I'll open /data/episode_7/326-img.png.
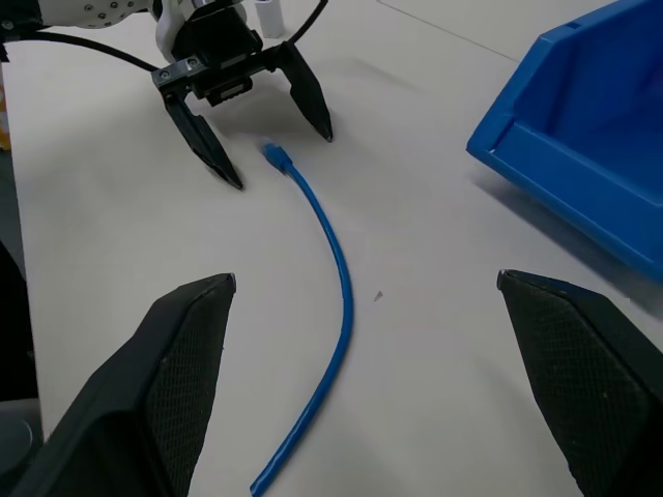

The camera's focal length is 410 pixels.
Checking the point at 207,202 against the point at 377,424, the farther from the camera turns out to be the point at 207,202.
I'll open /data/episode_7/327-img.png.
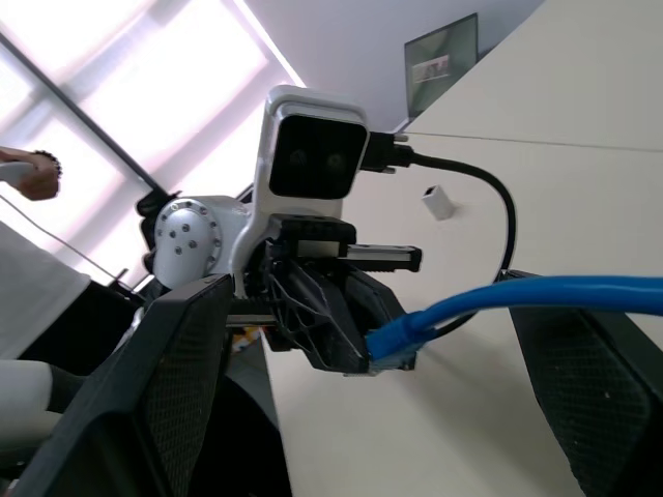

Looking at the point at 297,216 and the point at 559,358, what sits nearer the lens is the point at 559,358.
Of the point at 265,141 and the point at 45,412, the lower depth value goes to the point at 265,141.
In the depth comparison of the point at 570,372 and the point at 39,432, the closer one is the point at 570,372.
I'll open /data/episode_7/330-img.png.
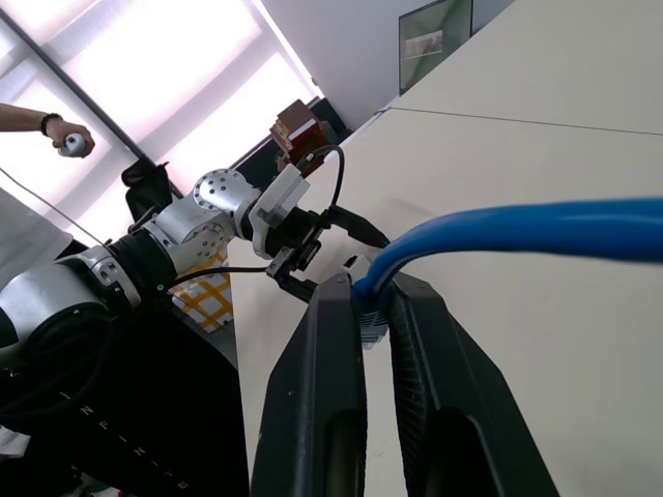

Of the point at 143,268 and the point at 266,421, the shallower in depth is the point at 266,421.
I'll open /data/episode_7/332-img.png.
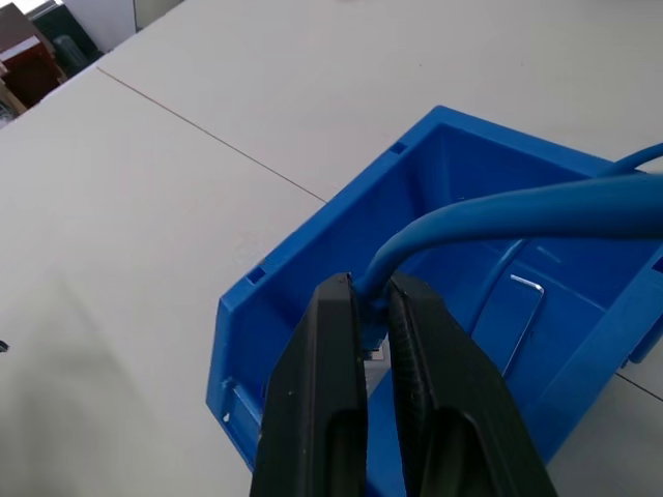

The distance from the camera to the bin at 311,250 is 0.178 metres.
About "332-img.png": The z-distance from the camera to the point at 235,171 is 0.378 metres.
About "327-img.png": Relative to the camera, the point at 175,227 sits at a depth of 0.273 metres.
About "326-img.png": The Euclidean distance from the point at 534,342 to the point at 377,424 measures 0.101 metres.
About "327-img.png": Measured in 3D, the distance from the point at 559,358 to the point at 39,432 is 0.361 metres.
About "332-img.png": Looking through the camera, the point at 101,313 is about 0.325 metres away.
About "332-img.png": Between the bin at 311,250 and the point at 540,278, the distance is 0.128 metres.
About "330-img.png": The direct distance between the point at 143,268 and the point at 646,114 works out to 0.444 metres.
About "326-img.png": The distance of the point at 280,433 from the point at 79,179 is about 0.244 metres.
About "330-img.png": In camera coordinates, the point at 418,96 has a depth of 0.708 metres.
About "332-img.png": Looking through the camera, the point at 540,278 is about 0.218 metres away.
